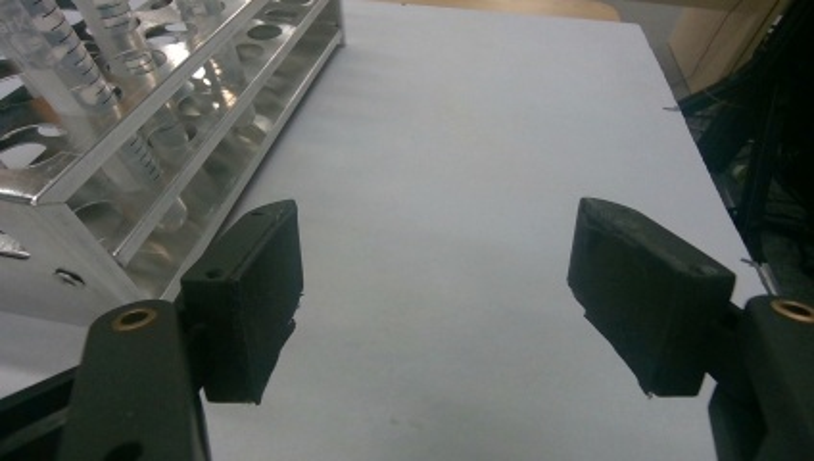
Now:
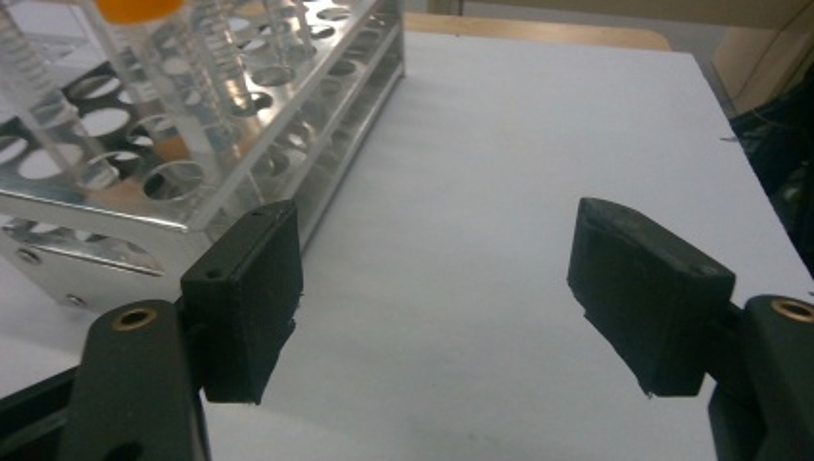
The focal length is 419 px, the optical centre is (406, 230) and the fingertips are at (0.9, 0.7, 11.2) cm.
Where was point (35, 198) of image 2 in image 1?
out of view
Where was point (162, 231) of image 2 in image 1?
[8, 204]
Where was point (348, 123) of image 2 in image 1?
[278, 93]
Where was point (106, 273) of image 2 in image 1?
out of view
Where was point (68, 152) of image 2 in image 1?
out of view
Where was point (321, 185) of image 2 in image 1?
[245, 157]
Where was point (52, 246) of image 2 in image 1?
out of view
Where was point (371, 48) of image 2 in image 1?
[301, 13]
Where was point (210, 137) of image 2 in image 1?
[79, 97]
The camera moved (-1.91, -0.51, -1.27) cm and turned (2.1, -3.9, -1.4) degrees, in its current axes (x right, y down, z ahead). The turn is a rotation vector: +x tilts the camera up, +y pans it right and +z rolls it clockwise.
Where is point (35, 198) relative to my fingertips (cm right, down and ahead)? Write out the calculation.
Match in image 1: out of view, so can't triangulate
Estimated depth ≈ 12.8 cm
Right of the camera ≈ -11.5 cm
Down from the camera ≈ -1.0 cm
From the fingertips = (right, down, depth) − fingertips = (-11.5, -1.0, 12.8) − (0.9, 0.7, 11.2) = (-12.4, -1.7, 1.6) cm
Between the fingers? no
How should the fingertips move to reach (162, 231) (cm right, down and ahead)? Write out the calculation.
Match in image 1: (8, 204)
Lens distortion: small
With the camera's turn undone = (8, 204) rotated by (-2.1, 3.9, 1.4) degrees = (60, 212)
Parallax in x = 60 − 162 = -102 px
Pixels from centre = 60 − 406 = -346 px
Depth = (focal length × move right − pixels from centre × move ahead) / parallax = (419 × (-1.91) − (-346) × (-1.27)) / (-102) = (-800.29 − 439.42) / (-102) = -1239.71 / (-102) = 12.2 cm
Right of the camera = (x − centre x) × depth / focal length = (162 − 406) × 12.2 / 419 = -7.1 cm
Down from the camera = (y − centre y) × depth / focal length = (231 − 230) × 12.2 / 419 = 0.0 cm
From the fingertips = (right, down, depth) − fingertips = (-7.1, 0.0, 12.2) − (0.9, 0.7, 11.2) = (-8.0, -0.7, 1.0) cm
Between the fingers? no
